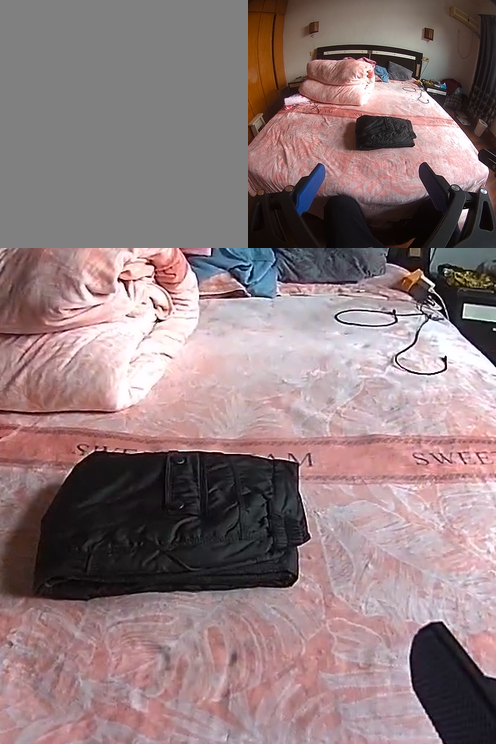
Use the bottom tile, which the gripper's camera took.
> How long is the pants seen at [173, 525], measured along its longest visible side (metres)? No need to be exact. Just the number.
0.34
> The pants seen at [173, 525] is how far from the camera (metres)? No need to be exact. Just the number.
0.60
